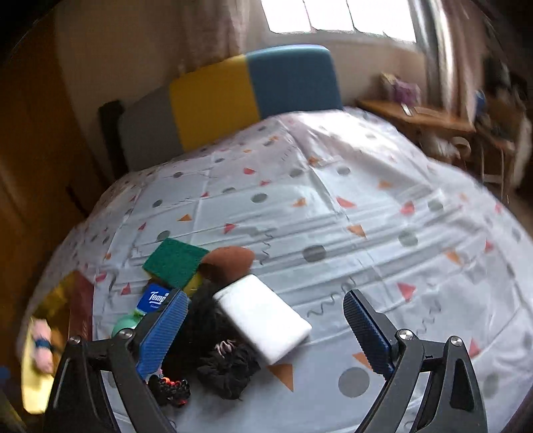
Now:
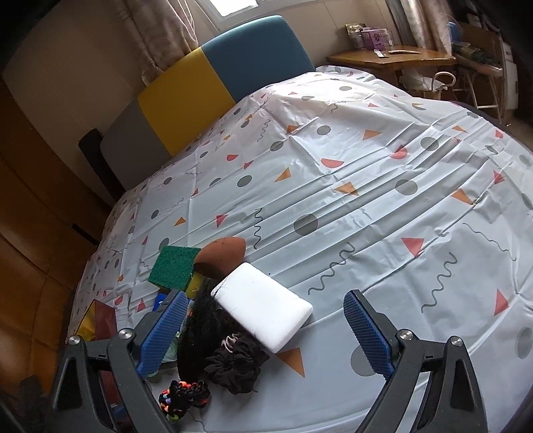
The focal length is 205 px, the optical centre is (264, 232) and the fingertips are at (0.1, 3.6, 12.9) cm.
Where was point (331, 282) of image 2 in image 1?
[330, 309]
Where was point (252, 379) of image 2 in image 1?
[243, 387]
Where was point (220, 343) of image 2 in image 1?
[214, 346]
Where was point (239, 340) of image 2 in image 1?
[240, 347]
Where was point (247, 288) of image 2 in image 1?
[252, 299]
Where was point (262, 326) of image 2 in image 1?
[263, 338]
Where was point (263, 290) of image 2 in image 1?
[267, 304]
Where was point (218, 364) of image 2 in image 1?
[212, 367]
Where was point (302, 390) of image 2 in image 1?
[290, 403]
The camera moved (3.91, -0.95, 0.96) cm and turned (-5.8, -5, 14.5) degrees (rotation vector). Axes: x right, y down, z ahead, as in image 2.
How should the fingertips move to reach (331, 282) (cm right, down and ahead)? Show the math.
Match in image 1: (330, 309)
Lens distortion: too large to triangulate
Estimated depth ≈ 19.5 cm
Right of the camera ≈ 6.7 cm
Down from the camera ≈ 5.0 cm
From the fingertips = (right, down, depth) − fingertips = (6.7, 5.0, 19.5) − (0.1, 3.6, 12.9) = (6.6, 1.4, 6.6) cm
Between the fingers? no
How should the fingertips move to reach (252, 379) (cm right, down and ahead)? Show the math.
Match in image 1: (243, 387)
Lens distortion: too large to triangulate
Estimated depth ≈ 15.1 cm
Right of the camera ≈ -1.1 cm
Down from the camera ≈ 13.3 cm
From the fingertips = (right, down, depth) − fingertips = (-1.1, 13.3, 15.1) − (0.1, 3.6, 12.9) = (-1.2, 9.7, 2.2) cm
Between the fingers? no
